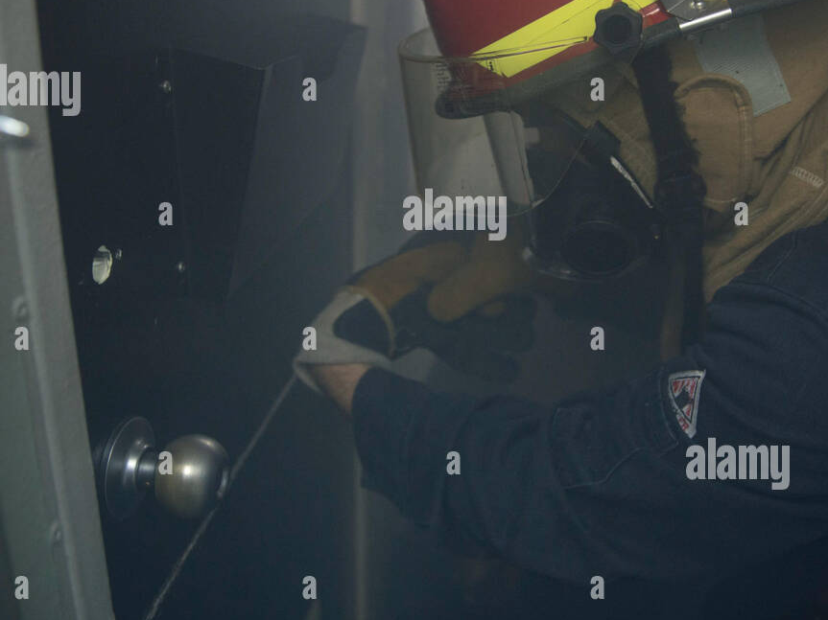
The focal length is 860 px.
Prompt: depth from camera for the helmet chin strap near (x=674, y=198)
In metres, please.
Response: 0.618 metres

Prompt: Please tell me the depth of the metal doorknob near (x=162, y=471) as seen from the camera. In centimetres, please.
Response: 48.3 centimetres

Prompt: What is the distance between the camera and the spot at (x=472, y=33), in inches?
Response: 25.1 inches

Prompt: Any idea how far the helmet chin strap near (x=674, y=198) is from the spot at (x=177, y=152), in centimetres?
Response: 34.3 centimetres

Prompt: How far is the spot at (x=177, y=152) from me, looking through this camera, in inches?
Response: 19.3 inches

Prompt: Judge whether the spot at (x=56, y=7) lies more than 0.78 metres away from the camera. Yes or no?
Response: no

